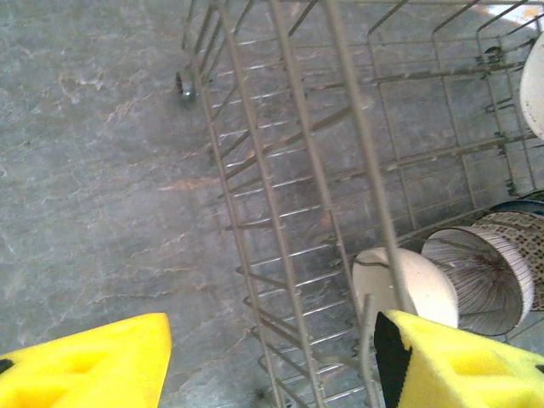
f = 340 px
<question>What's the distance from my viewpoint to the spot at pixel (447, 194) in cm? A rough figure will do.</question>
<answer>47</answer>
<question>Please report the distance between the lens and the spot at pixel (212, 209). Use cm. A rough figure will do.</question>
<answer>34</answer>
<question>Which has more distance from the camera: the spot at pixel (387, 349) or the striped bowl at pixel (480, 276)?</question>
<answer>striped bowl at pixel (480, 276)</answer>
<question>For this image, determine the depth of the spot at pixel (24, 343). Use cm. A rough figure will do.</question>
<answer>27</answer>
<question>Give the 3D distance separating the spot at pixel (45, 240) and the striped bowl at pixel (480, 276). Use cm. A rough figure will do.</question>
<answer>44</answer>
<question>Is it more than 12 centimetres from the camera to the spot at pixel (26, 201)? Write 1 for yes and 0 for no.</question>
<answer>1</answer>
